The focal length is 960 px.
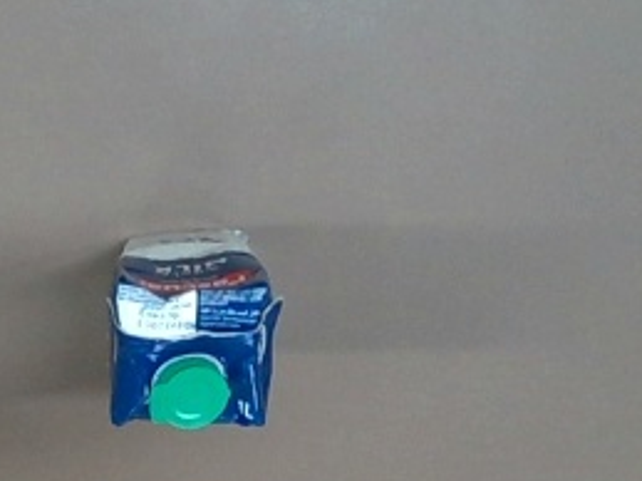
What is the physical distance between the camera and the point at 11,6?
562 mm

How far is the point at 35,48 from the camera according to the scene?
0.568 metres

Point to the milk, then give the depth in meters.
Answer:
(194, 340), 0.400 meters

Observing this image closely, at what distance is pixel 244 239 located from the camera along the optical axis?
1.944ft

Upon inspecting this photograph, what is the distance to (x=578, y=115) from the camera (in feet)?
2.013

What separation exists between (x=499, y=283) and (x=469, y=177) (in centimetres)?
7.0

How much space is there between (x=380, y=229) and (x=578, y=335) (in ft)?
0.475

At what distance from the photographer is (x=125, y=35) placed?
573 mm

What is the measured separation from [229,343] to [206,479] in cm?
25.3

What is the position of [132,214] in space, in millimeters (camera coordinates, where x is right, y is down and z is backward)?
(-117, -16, -591)

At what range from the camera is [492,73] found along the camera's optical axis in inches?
23.75

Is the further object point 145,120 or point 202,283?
point 145,120

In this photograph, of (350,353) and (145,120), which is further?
(350,353)

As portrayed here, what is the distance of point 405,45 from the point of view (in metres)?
0.594

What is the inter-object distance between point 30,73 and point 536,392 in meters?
0.377

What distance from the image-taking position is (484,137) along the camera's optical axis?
1.999ft

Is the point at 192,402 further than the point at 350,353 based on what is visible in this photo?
No

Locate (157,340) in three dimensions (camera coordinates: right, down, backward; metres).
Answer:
(-0.069, 0.042, -0.396)
